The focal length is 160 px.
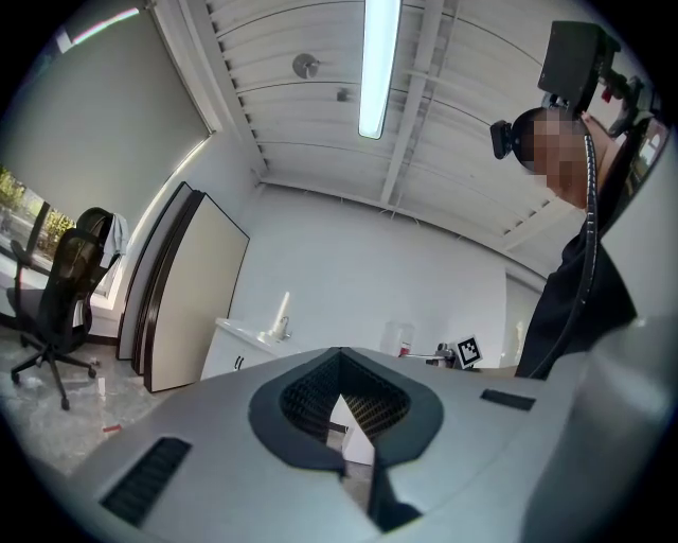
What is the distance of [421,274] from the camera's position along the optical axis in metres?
1.94

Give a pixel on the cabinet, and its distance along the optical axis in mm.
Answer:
[242,346], 1182 mm

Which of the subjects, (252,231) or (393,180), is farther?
(252,231)

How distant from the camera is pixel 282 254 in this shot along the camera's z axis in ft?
6.62

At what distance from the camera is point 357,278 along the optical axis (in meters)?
1.92

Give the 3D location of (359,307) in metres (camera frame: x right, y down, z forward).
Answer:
(0.246, 0.432, 1.806)

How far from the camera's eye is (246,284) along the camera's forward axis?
1867 mm

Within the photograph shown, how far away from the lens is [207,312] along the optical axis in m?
1.39

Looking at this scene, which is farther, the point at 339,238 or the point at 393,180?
the point at 339,238

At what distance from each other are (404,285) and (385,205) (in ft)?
3.60

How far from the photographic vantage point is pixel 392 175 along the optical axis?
1.56m

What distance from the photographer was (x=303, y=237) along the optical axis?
6.906 ft

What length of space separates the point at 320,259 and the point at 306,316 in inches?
28.40

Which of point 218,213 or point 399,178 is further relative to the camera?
point 399,178

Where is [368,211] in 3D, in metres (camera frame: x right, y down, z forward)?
(0.439, -0.861, 2.258)

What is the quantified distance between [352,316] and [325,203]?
5.477 feet

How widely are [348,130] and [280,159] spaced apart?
1.18 metres

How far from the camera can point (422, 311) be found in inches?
70.08
